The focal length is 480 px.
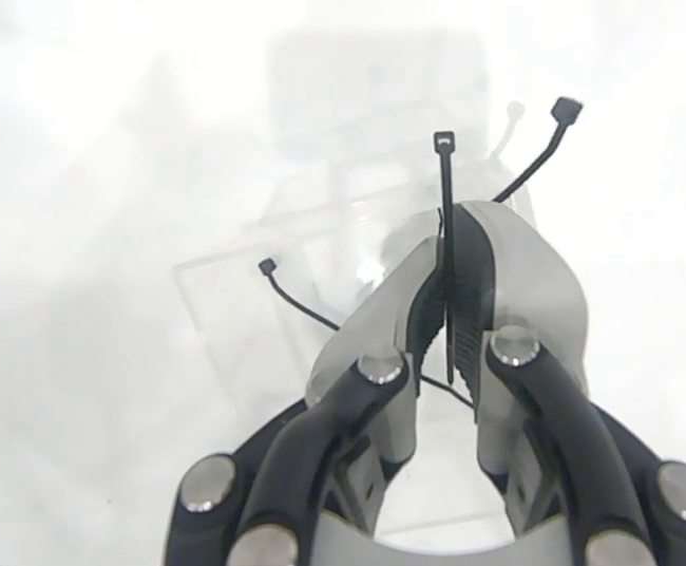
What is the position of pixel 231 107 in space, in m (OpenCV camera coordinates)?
(-0.033, -0.057, 0.155)

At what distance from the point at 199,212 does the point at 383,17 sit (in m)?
0.088

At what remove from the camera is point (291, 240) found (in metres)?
0.165

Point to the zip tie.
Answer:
(448,175)

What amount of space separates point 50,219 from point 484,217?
15.4cm

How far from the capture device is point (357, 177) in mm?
152

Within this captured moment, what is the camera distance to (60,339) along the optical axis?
0.670ft

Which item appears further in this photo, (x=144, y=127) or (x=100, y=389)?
(x=100, y=389)

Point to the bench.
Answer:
(48, 29)

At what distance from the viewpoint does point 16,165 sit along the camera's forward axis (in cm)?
18.3

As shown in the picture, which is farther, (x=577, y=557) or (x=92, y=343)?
(x=92, y=343)

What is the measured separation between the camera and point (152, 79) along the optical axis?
0.524ft

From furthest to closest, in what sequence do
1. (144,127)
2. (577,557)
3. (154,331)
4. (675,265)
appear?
(154,331) > (144,127) > (675,265) > (577,557)

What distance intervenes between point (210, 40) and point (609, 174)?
131mm

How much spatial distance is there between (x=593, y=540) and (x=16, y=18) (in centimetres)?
20.5

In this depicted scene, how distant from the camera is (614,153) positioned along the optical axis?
0.128 metres

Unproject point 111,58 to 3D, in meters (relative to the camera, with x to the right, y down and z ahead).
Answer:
(-0.070, -0.072, 0.161)

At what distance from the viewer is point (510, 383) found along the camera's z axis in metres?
0.080

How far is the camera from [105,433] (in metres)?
0.215
